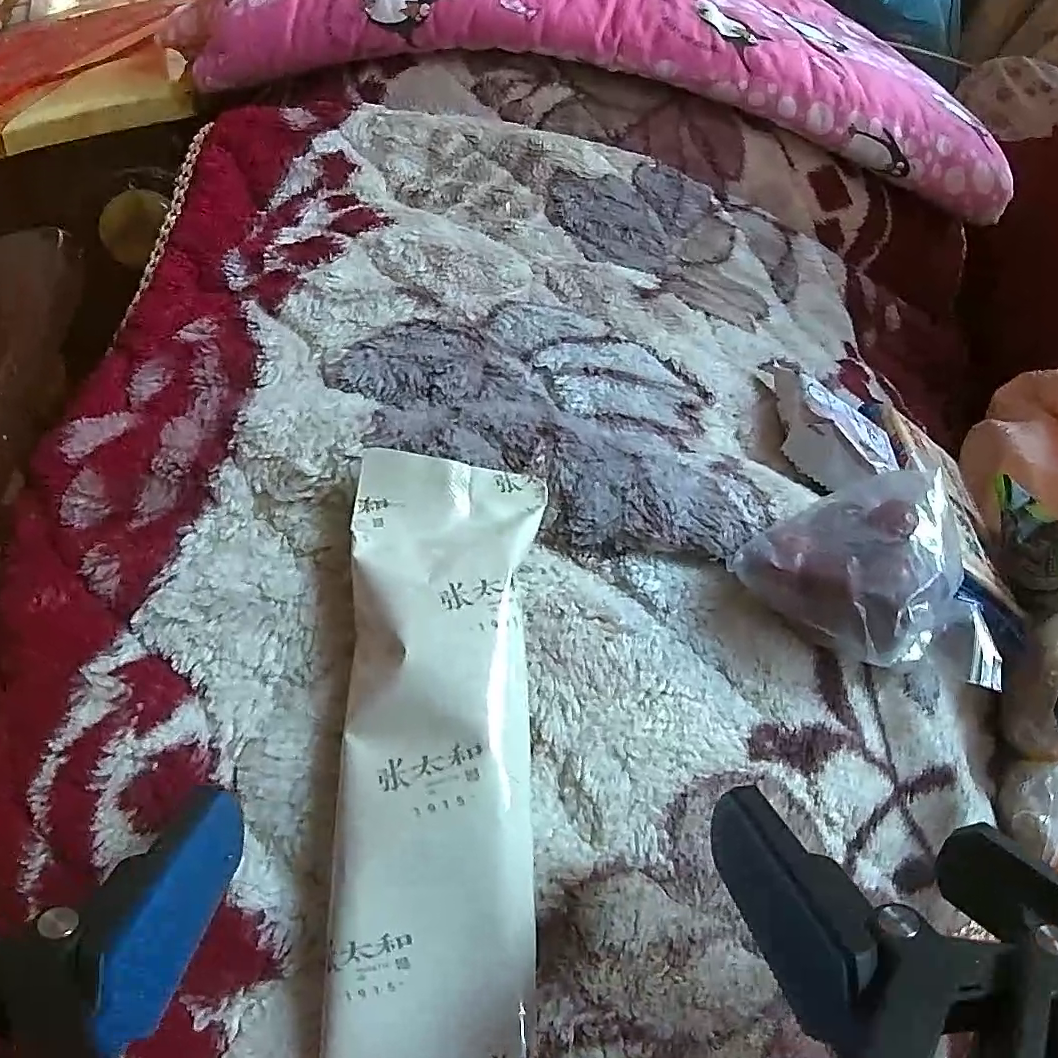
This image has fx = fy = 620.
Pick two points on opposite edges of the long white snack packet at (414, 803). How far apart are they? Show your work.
Real size ≈ 4.1 cm
Edges: (339, 799), (529, 811)
Apparent size = √((529 − 339)² + (811 − 799)²) = 190 px
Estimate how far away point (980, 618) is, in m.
0.154
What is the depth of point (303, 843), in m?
0.125
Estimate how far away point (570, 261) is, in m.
0.237
